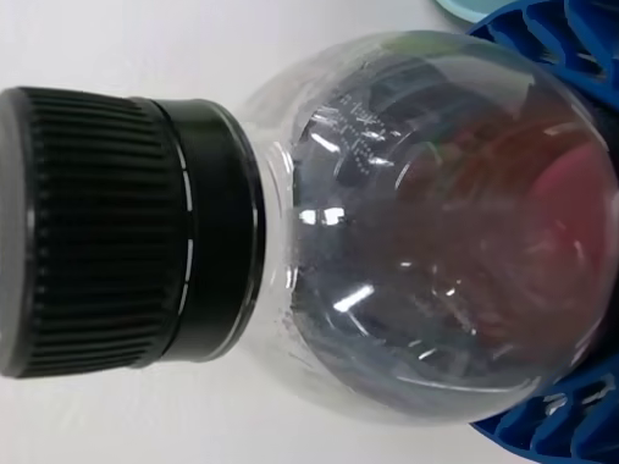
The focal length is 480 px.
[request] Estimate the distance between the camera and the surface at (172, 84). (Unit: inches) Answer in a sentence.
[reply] The depth of the surface at (172, 84) is 7.3 in.
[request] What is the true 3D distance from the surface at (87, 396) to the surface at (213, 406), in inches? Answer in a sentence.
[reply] Measured point to point, the surface at (87, 396) and the surface at (213, 406) are 1.8 in apart.
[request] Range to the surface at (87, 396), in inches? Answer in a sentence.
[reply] Relative to the camera, the surface at (87, 396) sits at a depth of 6.4 in.
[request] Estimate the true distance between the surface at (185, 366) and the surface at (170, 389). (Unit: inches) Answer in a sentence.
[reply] The distance from the surface at (185, 366) to the surface at (170, 389) is 0.4 in.
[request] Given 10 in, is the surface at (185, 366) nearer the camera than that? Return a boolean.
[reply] true
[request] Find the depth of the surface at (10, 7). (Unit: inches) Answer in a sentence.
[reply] Looking through the camera, the surface at (10, 7) is about 6.4 in away.
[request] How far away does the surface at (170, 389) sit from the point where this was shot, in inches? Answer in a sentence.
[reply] Measured from the camera, the surface at (170, 389) is 6.8 in away.
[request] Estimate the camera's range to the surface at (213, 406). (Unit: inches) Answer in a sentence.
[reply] The depth of the surface at (213, 406) is 7.0 in.
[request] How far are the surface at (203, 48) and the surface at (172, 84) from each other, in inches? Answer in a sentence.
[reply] The surface at (203, 48) and the surface at (172, 84) sit about 0.8 in from each other.
